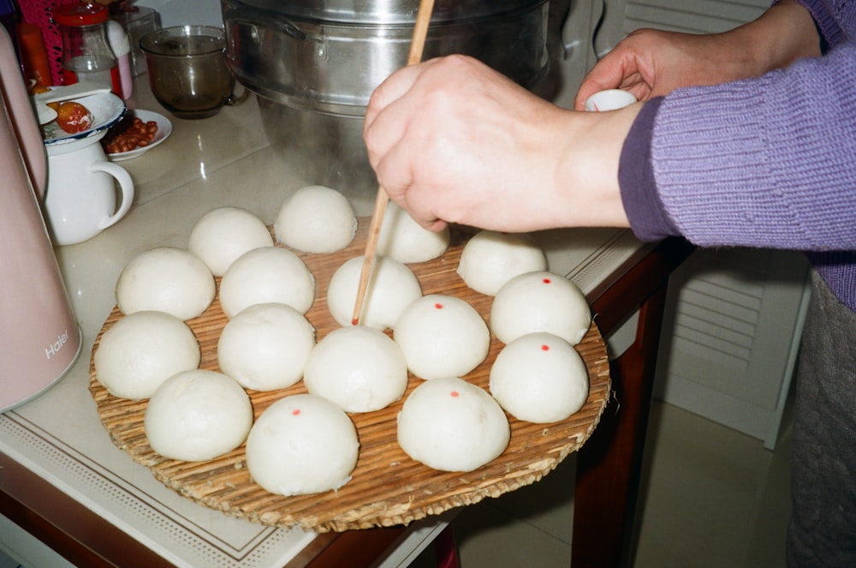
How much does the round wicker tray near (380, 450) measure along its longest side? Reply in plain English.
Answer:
close to 34.6 cm
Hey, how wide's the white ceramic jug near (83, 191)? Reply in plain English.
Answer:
Something like 9.4 cm.
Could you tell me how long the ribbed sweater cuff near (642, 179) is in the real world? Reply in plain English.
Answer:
I'd say 8.7 cm.
